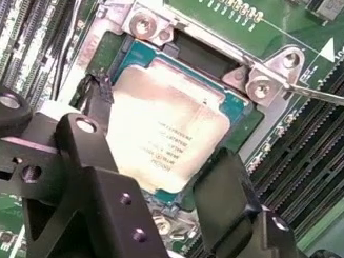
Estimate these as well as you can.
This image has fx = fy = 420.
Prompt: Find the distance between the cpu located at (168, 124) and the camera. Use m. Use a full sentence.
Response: From the lens, the cpu located at (168, 124) is about 0.153 meters away.

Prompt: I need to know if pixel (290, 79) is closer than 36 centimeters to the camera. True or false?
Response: true

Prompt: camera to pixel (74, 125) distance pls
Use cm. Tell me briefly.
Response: Pixel (74, 125) lies at roughly 10.6 centimeters from the camera.

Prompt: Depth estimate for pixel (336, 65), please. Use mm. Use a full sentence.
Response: From the viewpoint of this photo, pixel (336, 65) is 155 millimeters away.

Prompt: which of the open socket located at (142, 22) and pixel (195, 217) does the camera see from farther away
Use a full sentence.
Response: Comparing the open socket located at (142, 22) with pixel (195, 217), the object at greater depth is pixel (195, 217).

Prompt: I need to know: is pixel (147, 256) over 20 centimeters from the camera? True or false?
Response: false

